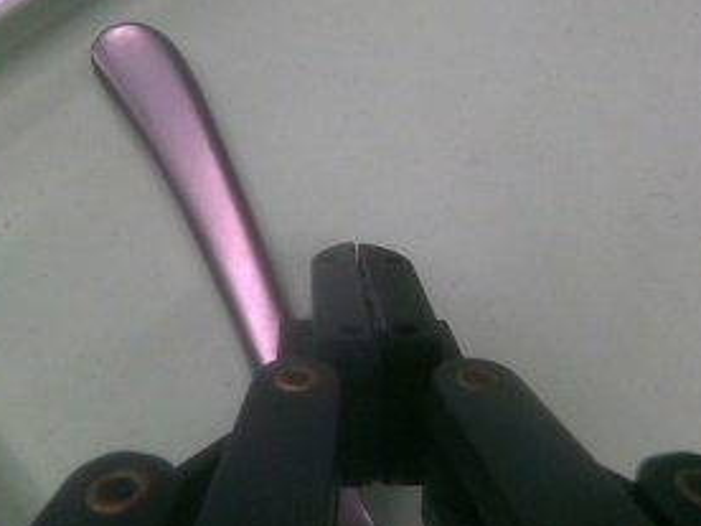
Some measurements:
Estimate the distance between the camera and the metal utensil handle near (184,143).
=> Approximately 11.8 cm.
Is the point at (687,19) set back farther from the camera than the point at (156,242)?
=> Yep.
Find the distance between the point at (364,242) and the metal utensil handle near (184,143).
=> Approximately 4.5 cm.
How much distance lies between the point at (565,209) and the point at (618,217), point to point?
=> Approximately 1.2 cm.
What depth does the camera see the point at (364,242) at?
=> Approximately 12.0 cm.
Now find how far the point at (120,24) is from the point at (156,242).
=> Approximately 5.3 cm.
